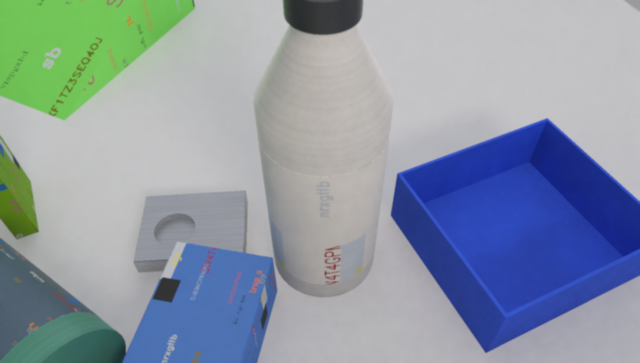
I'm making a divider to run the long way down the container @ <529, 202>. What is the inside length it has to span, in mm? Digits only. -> 110
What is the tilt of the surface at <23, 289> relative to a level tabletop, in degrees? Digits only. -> 33
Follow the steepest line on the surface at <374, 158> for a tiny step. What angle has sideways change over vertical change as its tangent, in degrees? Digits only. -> 1
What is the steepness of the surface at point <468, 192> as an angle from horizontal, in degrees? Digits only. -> 0
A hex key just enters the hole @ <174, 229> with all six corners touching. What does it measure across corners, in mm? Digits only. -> 25
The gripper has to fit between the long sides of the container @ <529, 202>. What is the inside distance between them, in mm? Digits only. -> 98
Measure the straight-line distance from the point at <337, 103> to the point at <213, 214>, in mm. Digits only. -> 155
